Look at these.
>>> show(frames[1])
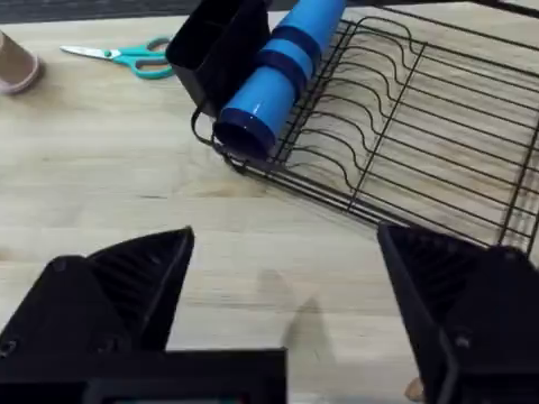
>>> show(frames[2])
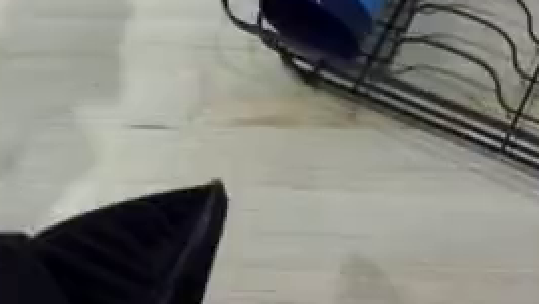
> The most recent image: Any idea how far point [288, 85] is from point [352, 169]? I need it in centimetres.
8.3 centimeters
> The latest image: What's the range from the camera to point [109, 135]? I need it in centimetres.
55.9 centimeters
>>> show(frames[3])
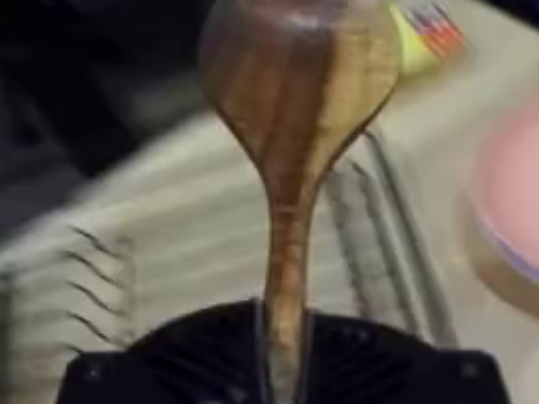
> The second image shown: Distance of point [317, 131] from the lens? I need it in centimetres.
51.7 centimeters
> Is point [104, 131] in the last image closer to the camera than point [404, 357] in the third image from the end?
Nope
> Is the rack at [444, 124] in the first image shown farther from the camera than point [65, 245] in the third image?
Nope
